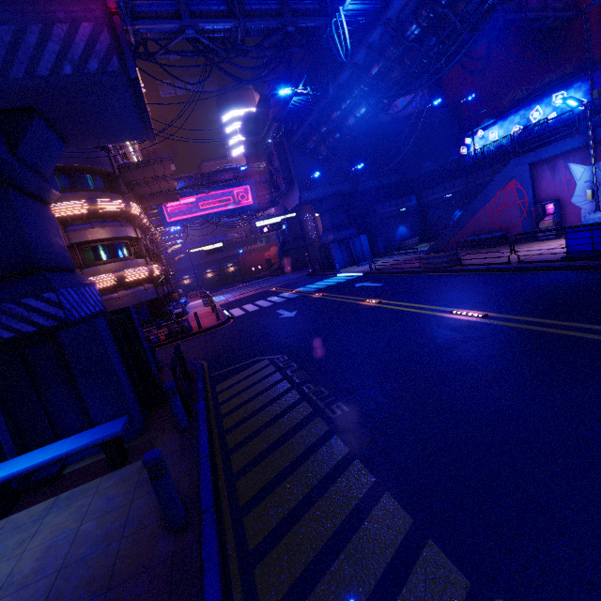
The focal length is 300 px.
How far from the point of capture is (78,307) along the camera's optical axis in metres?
7.21

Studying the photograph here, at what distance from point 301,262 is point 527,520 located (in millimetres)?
46787

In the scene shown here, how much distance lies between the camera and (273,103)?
3188 cm

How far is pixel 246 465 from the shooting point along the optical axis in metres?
5.01

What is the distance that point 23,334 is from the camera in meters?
6.21

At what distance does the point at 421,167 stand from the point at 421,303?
2649 cm

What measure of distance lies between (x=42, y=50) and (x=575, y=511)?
10451 mm

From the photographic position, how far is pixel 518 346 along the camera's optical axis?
642cm

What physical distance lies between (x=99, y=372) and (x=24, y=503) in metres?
2.39

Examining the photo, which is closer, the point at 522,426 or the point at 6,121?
the point at 522,426

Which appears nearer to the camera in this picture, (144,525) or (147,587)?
(147,587)

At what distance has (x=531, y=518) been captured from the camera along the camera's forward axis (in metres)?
3.03

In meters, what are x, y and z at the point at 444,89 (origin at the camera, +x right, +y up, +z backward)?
(16.22, 23.72, -33.81)

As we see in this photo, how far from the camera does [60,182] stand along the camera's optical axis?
62.5 ft

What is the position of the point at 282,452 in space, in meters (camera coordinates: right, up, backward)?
(-0.31, -2.57, -5.09)

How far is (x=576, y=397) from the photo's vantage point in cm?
450

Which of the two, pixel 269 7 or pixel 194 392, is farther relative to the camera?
pixel 269 7

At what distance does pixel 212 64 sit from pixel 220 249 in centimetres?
3073

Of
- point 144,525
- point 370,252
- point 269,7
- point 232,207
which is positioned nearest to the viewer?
point 144,525

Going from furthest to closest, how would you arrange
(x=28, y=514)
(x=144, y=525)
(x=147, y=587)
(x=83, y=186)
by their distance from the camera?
(x=83, y=186) → (x=28, y=514) → (x=144, y=525) → (x=147, y=587)

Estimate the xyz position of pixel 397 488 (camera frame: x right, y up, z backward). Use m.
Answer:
(1.22, -2.37, -3.79)

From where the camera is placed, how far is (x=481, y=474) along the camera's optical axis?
12.0ft

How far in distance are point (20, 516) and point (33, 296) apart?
3.96m
